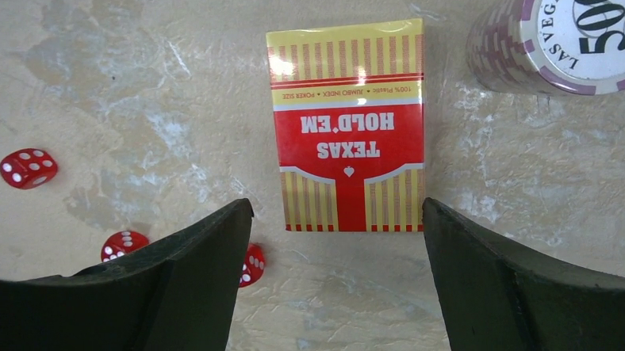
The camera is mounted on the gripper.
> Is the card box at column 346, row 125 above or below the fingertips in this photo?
In the photo, the card box at column 346, row 125 is above the fingertips.
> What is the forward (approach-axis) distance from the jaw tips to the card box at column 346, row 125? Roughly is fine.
The card box at column 346, row 125 is 3 cm ahead.
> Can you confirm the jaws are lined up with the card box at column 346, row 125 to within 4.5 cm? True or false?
True
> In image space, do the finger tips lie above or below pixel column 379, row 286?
The finger tips appear above pixel column 379, row 286 in the picture.
